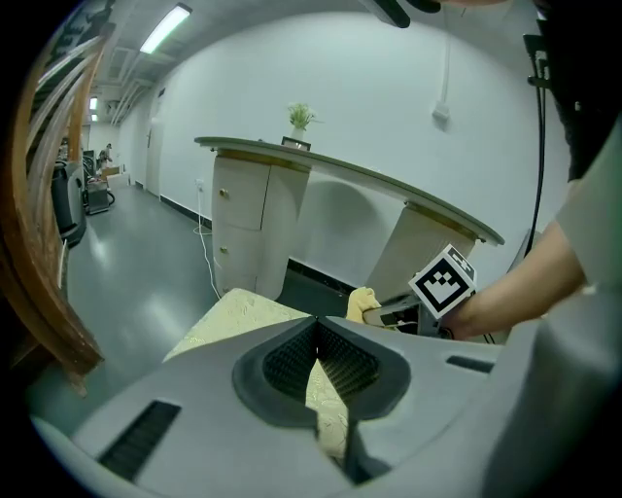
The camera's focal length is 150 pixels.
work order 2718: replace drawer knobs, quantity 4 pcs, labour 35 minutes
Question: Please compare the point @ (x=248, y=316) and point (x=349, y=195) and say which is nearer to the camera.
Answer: The point @ (x=248, y=316)

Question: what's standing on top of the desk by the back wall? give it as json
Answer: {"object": "potted plant or vase of flowers"}

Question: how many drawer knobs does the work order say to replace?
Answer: it says to replace 4 pcs.

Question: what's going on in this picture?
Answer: a fisheye view from a gripper shows a white-walled room with a long desk against the wall, and someone's arm on the right near a cube with a black-and-white marker on it.

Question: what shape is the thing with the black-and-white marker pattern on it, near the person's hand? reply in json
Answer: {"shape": "cube"}

